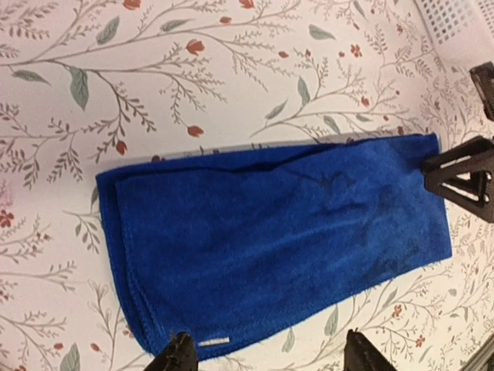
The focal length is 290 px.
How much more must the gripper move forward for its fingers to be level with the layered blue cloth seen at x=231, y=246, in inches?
4.3 inches in the pointing direction.
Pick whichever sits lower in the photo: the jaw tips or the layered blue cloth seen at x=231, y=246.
In the photo, the jaw tips appear lower than the layered blue cloth seen at x=231, y=246.
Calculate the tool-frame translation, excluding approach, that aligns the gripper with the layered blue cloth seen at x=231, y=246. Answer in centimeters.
It's 2.8 centimeters to the left and 3.2 centimeters down in the gripper's frame.
